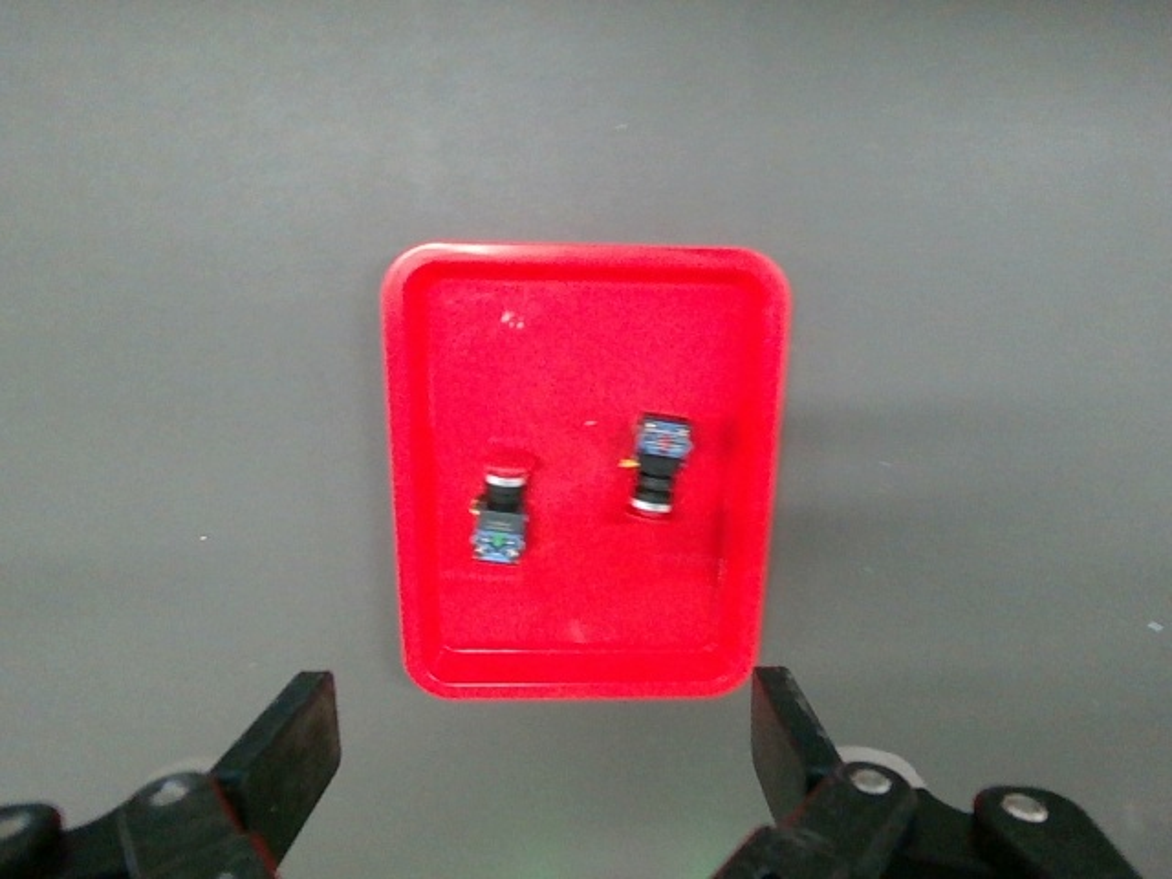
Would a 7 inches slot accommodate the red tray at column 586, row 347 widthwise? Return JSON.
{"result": false}
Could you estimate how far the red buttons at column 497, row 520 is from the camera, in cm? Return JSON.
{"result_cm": 50.8}
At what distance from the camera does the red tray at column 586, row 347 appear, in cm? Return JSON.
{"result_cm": 49.5}
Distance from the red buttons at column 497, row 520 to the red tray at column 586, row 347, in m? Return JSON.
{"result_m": 0.139}
